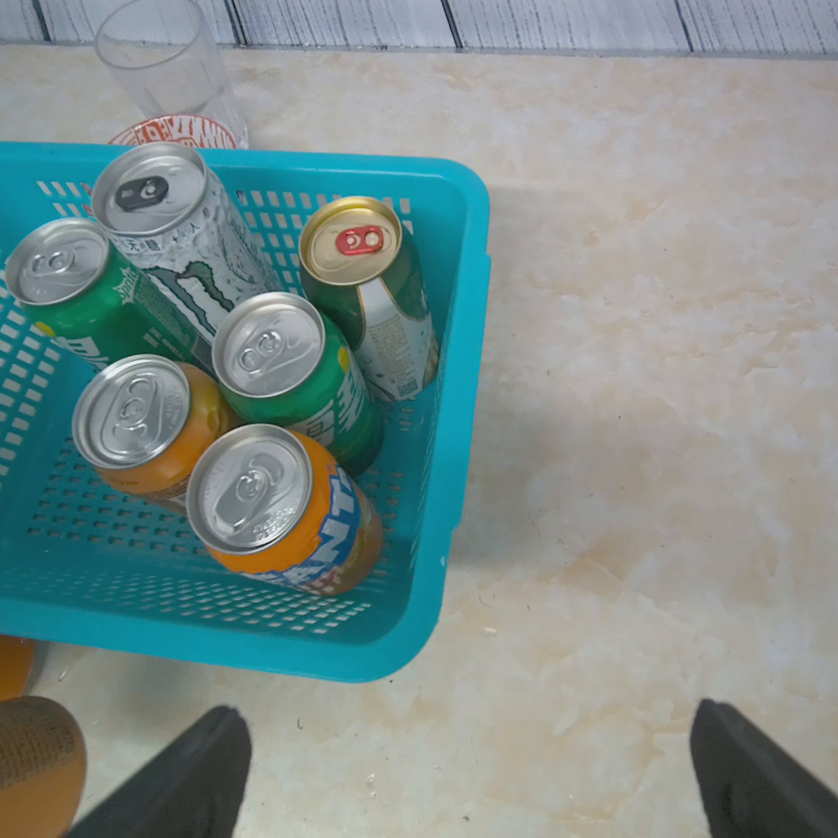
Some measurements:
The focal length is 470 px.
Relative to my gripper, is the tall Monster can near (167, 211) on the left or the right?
Left.
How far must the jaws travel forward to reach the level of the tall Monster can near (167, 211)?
6.5 in.
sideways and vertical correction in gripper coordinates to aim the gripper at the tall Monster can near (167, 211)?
Left by 5.4 in, up by 3.2 in.
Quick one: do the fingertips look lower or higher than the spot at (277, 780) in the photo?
Higher.
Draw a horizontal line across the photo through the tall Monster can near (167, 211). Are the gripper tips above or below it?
Below.
